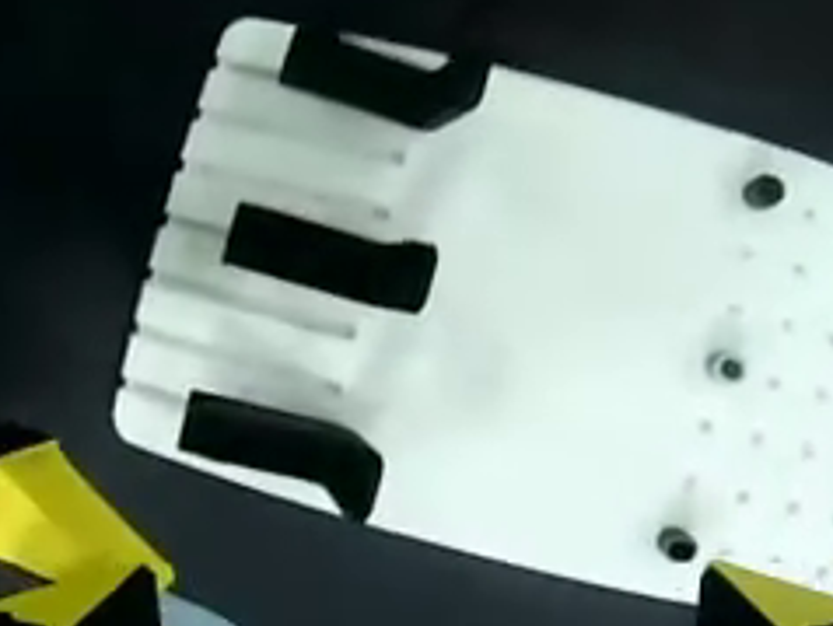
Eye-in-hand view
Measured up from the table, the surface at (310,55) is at 1.1 in.
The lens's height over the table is 9.7 in.
